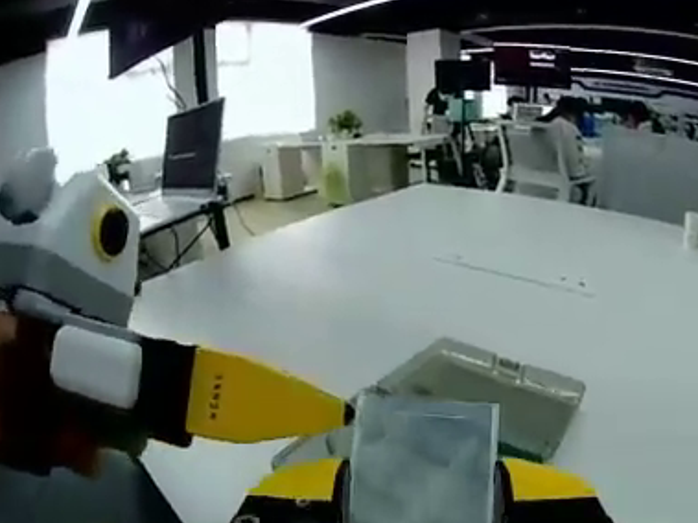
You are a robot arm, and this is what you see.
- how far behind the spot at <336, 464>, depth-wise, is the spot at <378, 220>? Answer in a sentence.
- From the camera, the spot at <378, 220> is more distant than the spot at <336, 464> by 89.1 cm.
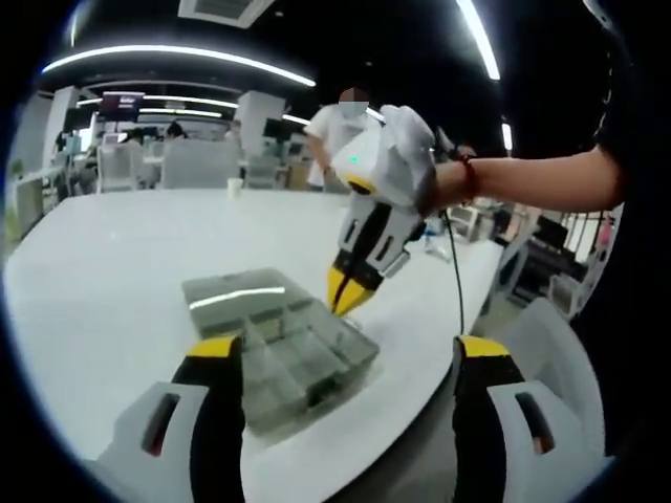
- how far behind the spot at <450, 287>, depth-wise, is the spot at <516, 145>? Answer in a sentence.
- From the camera, the spot at <516, 145> is more distant than the spot at <450, 287> by 281.4 cm.
